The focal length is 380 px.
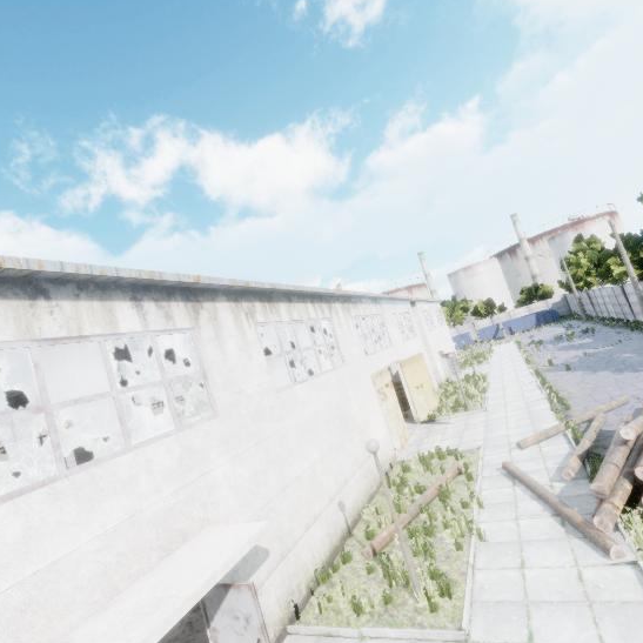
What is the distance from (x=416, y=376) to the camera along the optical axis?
77.1 feet

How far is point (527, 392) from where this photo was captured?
73.8 feet

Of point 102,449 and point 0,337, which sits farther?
point 102,449

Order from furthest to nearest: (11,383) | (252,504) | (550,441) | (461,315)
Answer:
(461,315) → (11,383) → (550,441) → (252,504)

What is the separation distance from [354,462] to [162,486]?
821 cm

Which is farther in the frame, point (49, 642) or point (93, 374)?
point (93, 374)

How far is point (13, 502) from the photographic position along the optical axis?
185 inches

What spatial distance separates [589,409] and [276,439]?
46.5 feet

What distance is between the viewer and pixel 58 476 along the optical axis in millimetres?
5268

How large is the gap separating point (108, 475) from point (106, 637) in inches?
83.7

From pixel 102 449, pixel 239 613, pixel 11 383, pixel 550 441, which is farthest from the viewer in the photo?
pixel 102 449

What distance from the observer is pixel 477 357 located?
44.0 m

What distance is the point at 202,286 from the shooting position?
9020 mm

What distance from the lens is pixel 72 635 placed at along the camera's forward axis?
4.66 metres

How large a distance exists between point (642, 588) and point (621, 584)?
11.7 inches

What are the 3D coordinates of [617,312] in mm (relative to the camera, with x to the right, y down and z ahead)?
(30609, -893, 39671)

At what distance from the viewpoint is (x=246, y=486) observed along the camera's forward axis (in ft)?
27.5

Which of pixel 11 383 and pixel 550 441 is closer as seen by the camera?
pixel 550 441

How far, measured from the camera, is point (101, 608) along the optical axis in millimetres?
5136

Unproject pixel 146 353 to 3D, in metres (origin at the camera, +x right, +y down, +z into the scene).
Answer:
(-9.49, 1.75, 20.07)

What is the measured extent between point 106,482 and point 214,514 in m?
2.42

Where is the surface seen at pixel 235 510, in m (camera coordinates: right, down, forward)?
(-1.83, 4.02, 7.87)

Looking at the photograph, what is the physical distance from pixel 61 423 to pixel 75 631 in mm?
10145
